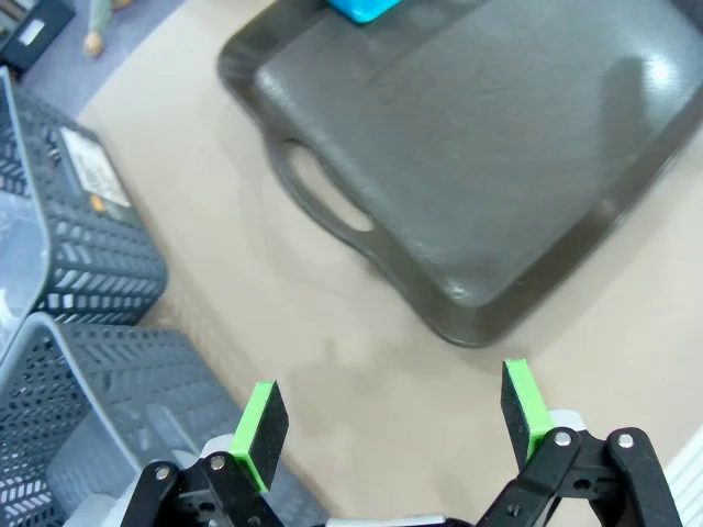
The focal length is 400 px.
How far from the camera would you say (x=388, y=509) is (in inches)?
9.69

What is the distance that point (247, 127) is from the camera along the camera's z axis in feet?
0.933

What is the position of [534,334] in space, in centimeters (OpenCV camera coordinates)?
(11.6, 4.2, 23.8)

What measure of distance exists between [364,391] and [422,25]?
0.268 metres

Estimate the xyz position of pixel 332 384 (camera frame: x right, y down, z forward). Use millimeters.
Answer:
(-15, 77, 260)

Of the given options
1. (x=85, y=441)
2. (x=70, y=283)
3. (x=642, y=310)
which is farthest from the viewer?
(x=85, y=441)

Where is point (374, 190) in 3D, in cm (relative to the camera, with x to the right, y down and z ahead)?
(1.3, -5.2, 25.9)

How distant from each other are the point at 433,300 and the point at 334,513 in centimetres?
17.2

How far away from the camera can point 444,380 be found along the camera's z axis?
0.246 m

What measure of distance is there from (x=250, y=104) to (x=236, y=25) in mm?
111

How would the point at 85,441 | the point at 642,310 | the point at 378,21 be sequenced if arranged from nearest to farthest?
the point at 642,310, the point at 378,21, the point at 85,441

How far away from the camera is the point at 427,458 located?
244 mm

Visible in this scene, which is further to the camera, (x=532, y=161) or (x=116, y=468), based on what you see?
(x=116, y=468)

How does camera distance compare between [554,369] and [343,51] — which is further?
[343,51]

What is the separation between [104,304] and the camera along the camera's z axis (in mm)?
226

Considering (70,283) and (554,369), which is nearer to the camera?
(70,283)

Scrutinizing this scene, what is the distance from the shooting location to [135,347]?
0.214 meters

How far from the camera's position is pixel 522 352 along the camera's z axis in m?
0.238

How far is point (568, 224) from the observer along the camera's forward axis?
23.3cm

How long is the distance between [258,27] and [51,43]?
2.573 m

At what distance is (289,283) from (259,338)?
4.4 cm

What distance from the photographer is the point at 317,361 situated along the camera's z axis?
0.861 feet

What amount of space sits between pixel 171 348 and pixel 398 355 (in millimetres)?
154
